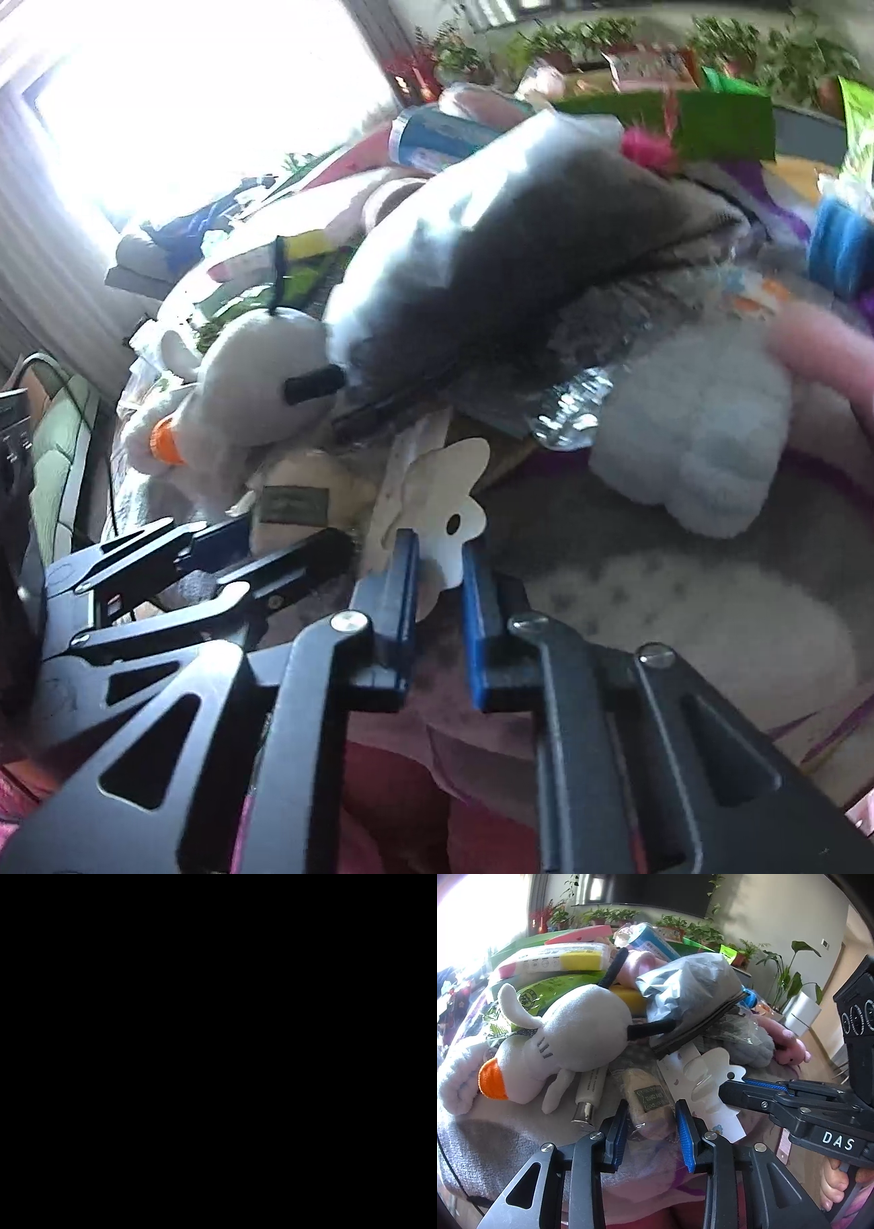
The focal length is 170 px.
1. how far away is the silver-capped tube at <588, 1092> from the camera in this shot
~11.2 cm
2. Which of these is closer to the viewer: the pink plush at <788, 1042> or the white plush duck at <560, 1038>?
the white plush duck
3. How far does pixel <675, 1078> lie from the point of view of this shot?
~14.0 cm
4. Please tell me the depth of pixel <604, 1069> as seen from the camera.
~12.7 cm
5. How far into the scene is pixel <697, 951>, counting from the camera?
~35.9 cm
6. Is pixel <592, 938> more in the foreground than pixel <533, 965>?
no
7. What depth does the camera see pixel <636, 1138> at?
~10.8 cm
